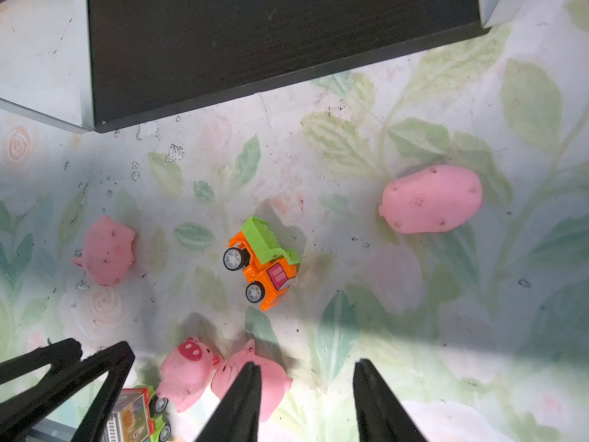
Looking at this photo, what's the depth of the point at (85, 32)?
approximately 23 centimetres
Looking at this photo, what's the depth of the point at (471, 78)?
approximately 14 centimetres
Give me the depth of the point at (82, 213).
approximately 23 centimetres
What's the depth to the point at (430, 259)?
approximately 14 centimetres
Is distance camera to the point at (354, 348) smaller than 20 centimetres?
yes
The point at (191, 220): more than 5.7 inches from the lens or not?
yes
